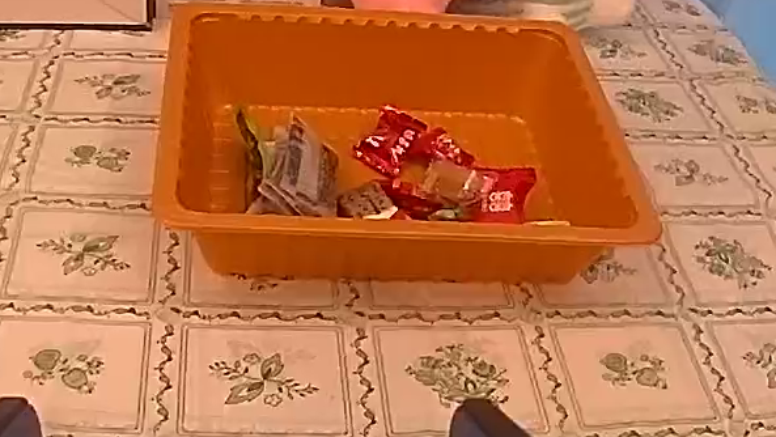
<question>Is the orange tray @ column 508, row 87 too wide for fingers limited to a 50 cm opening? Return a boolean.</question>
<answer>False</answer>
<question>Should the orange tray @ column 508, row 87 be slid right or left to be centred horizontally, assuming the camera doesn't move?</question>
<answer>left</answer>
